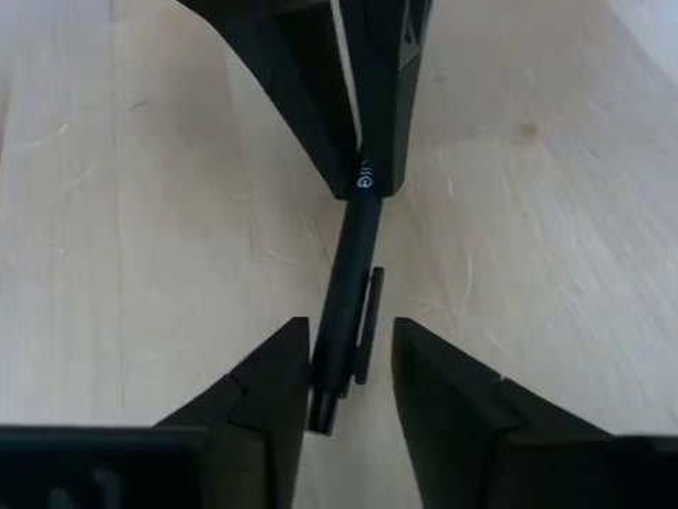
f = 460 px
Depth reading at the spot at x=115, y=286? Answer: Approximately 13.7 cm
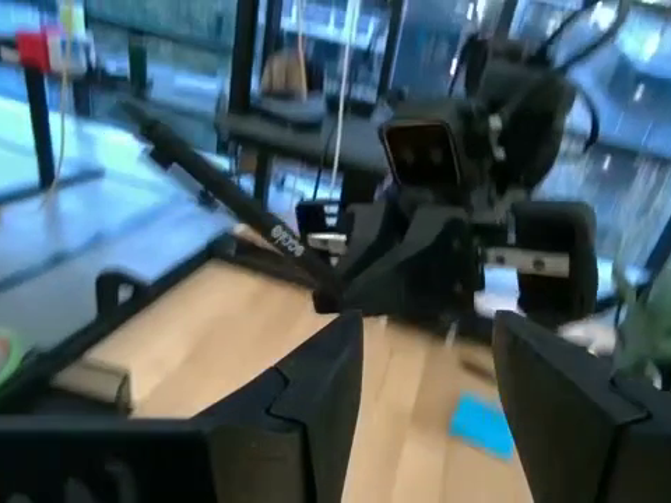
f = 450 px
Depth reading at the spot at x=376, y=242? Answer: Approximately 25.1 cm
